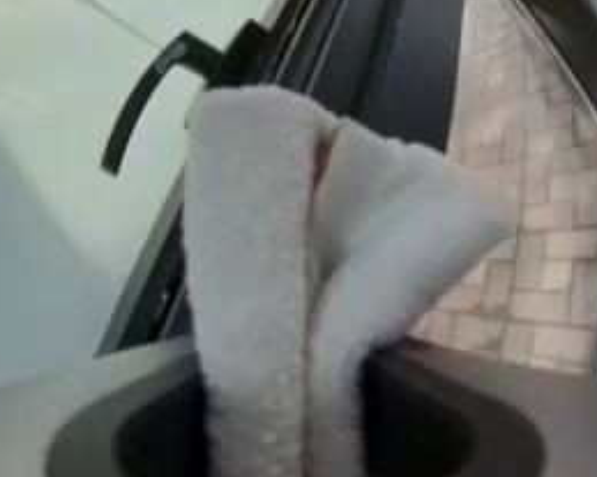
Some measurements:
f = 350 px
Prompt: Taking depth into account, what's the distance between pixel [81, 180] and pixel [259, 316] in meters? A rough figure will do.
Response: Around 0.21 m, point to point.

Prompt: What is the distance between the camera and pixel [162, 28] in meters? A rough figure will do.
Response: 0.24 m, roughly.

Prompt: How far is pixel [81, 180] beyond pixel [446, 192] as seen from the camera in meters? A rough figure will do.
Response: 0.12 m, approximately.

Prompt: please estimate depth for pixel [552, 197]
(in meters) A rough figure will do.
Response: Estimated at 1.03 m.

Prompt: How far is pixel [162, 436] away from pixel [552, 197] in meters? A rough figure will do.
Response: Best guess: 1.30 m.

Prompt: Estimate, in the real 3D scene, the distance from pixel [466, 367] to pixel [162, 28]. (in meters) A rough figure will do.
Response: Roughly 0.30 m.

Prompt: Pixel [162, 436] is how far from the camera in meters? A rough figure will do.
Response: It's roughly 0.07 m from the lens.

